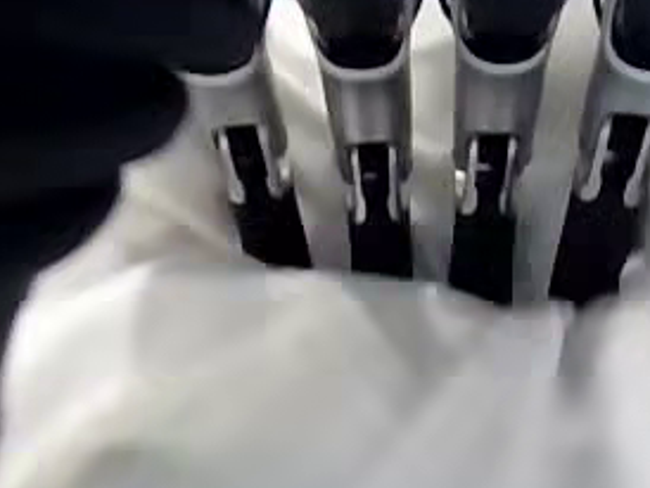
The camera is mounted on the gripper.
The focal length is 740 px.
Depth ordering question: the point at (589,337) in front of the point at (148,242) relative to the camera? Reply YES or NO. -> YES
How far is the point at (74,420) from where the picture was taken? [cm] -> 10.4
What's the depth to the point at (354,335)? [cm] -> 10.7
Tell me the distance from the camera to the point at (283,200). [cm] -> 13.5
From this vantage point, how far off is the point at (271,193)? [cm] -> 13.3
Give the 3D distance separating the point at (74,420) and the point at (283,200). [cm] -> 5.1
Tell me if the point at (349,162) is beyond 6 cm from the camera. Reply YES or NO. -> YES
